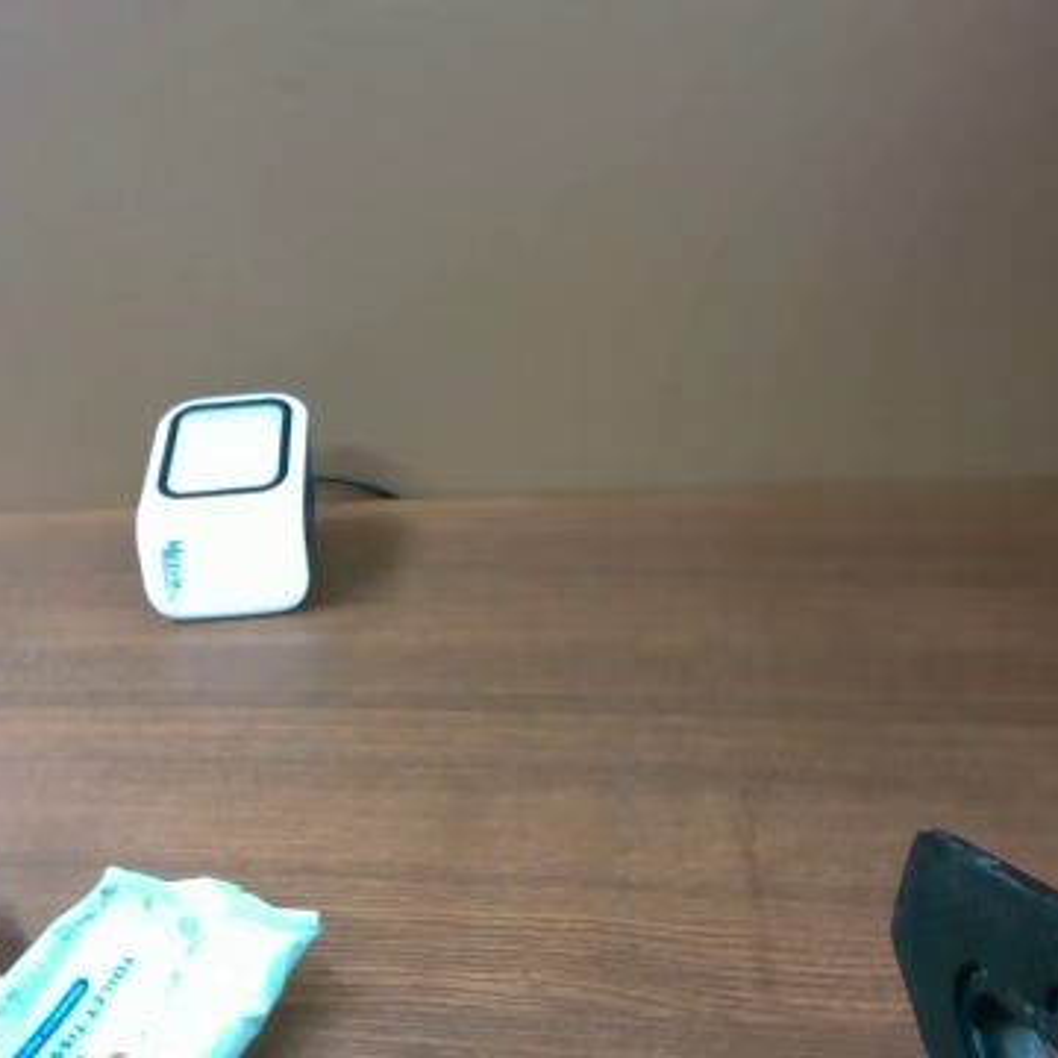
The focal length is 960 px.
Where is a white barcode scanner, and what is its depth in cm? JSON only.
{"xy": [227, 501], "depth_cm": 50.8}
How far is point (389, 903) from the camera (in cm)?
33.1
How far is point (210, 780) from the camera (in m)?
0.40
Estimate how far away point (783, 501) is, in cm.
59.7
